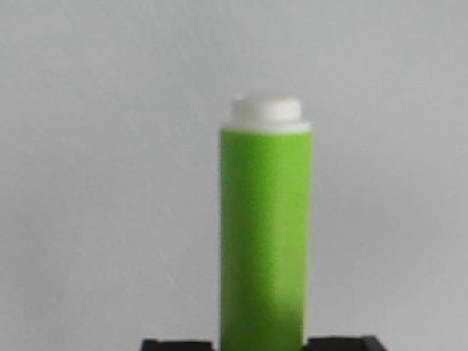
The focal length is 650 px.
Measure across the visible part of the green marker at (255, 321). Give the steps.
True size: about 1.3 cm
Edge pixels: (221, 321), (302, 321)
Size in pixels = 302 - 221 = 81 px
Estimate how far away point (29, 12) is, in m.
0.21
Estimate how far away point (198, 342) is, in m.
0.11
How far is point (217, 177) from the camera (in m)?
0.21
